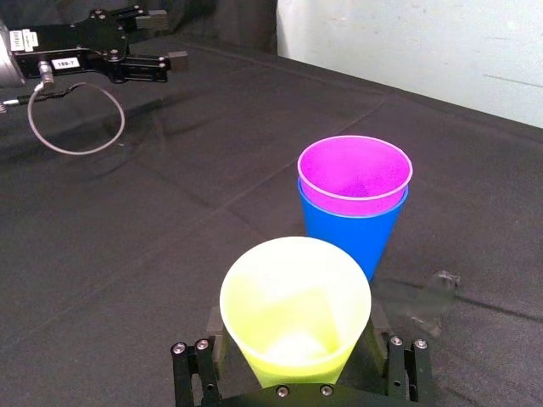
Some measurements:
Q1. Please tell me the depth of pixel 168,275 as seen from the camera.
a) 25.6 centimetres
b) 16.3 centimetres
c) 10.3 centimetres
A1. a

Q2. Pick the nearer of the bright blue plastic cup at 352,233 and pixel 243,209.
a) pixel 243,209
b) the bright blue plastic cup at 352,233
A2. b

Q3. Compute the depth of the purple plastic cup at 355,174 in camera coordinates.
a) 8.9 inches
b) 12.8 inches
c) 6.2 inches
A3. a

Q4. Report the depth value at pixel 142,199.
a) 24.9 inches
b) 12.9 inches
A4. b

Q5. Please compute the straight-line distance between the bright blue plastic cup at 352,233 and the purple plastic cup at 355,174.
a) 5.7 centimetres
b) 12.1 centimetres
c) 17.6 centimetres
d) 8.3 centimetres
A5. a

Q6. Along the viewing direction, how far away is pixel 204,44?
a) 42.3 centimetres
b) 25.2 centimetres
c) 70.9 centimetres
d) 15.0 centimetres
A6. c

